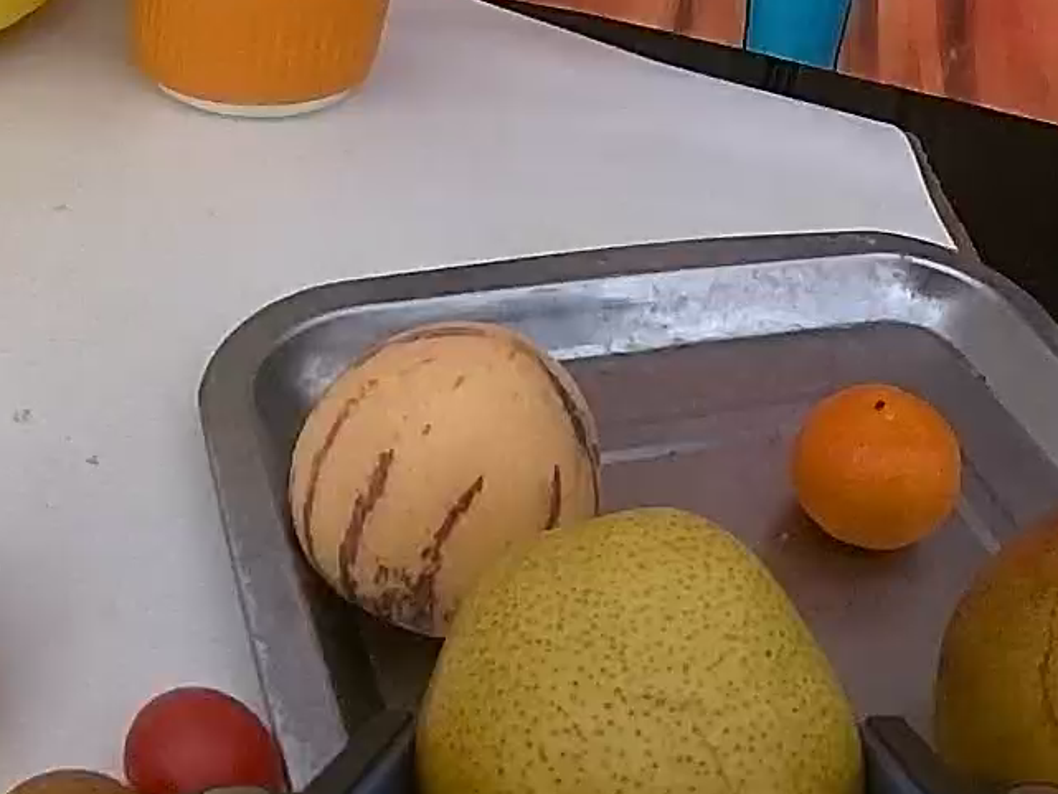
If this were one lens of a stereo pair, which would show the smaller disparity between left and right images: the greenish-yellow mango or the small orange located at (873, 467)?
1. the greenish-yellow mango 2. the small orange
2
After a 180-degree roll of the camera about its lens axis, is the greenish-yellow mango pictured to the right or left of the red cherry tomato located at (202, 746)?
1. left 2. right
1
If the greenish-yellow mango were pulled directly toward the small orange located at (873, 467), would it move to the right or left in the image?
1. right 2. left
1
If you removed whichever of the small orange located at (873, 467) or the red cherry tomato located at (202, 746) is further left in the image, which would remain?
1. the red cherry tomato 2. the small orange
2
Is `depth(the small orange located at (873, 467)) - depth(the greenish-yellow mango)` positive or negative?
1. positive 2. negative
1
